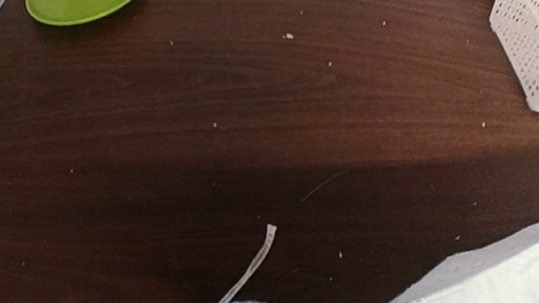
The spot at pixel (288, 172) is 0 millimeters above the table.
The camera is 265 millimeters above the table.
